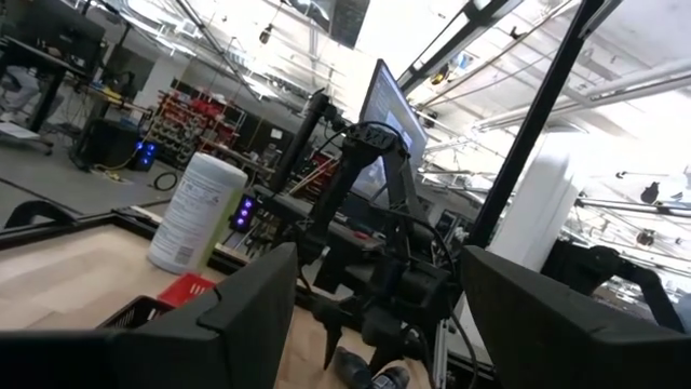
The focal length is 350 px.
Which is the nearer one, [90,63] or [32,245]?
[32,245]

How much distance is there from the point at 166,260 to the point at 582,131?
5153 mm

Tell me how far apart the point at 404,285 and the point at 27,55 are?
5011mm

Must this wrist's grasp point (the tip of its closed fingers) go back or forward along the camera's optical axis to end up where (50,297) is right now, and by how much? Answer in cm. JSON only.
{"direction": "forward", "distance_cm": 33.9}

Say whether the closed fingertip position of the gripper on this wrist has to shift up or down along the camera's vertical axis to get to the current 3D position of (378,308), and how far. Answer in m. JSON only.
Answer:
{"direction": "down", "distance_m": 0.149}

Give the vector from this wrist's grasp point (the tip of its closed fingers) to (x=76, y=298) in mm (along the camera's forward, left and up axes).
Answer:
(362, 381, -118)

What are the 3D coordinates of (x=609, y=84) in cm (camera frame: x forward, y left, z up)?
(351.2, -264.9, 114.9)

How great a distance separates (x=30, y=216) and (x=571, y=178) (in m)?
4.992

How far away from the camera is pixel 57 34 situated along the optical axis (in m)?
3.776

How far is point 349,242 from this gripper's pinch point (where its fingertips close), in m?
1.100

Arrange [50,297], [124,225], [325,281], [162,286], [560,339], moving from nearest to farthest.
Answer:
[560,339]
[50,297]
[162,286]
[124,225]
[325,281]

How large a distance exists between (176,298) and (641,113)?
15.704 ft

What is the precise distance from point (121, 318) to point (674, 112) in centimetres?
475.8

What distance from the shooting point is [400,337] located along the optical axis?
50.5cm

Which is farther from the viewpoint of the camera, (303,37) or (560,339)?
(303,37)

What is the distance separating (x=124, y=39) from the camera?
16.570 ft

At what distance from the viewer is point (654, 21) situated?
2.802 meters

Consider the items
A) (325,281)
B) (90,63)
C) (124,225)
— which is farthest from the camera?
(90,63)

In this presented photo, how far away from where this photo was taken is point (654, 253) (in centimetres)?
486.5

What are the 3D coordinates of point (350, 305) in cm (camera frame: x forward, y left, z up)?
(57.3, -0.3, -17.5)

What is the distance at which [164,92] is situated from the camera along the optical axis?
16.671 feet

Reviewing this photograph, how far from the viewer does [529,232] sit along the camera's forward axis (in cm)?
426.9

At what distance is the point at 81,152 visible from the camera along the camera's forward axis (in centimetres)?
421.8

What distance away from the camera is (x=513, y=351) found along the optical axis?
80 mm

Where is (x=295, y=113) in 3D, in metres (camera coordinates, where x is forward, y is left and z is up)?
(5.488, 0.832, 1.317)

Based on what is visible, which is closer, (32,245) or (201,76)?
(32,245)

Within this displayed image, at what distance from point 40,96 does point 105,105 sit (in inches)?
26.41
